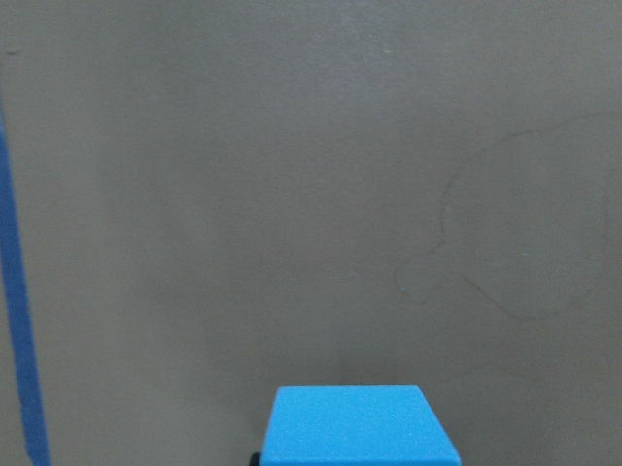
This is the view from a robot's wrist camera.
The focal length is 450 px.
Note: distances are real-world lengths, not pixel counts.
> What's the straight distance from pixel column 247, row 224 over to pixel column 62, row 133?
Looks like 8 cm.
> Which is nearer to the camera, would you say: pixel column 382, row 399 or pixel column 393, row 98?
The closer one is pixel column 382, row 399.
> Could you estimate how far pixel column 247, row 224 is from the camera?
The depth is 18 cm.
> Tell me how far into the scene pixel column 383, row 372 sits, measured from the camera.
Depth: 18 cm.
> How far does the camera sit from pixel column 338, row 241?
I'd estimate 18 cm.
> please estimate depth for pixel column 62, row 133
Depth: 18 cm.
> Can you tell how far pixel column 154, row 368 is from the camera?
Depth: 18 cm.
